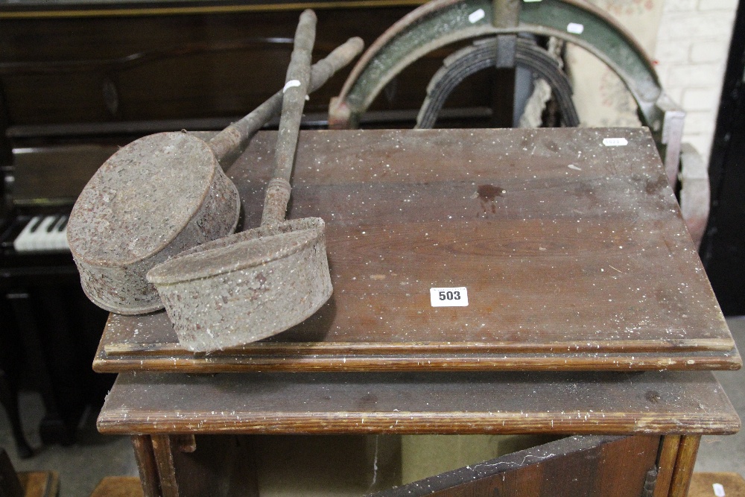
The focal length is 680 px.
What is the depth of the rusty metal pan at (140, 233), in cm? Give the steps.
Edge pixels: (212, 150), (82, 289)
Physical size ~ 26.7 cm
Apparent size = sqrt((212 - 82)**2 + (289 - 150)**2) = 190 px
Distance from the camera = focal length * physical size / apparent size = 680 * 26.7 / 190 = 95.6 cm
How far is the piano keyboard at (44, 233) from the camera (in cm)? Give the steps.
Edge pixels: (13, 242), (66, 239)
Physical size ~ 14.2 cm
Apparent size = sqrt((66 - 13)**2 + (242 - 239)**2) = 53 px
Distance from the camera = focal length * physical size / apparent size = 680 * 14.2 / 53 = 182.2 cm
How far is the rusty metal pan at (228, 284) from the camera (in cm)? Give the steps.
Edge pixels: (147, 279), (325, 223)
Physical size ~ 22.0 cm
Apparent size = sqrt((325 - 147)**2 + (279 - 223)**2) = 187 px
Distance from the camera = focal length * physical size / apparent size = 680 * 22.0 / 187 = 80.0 cm
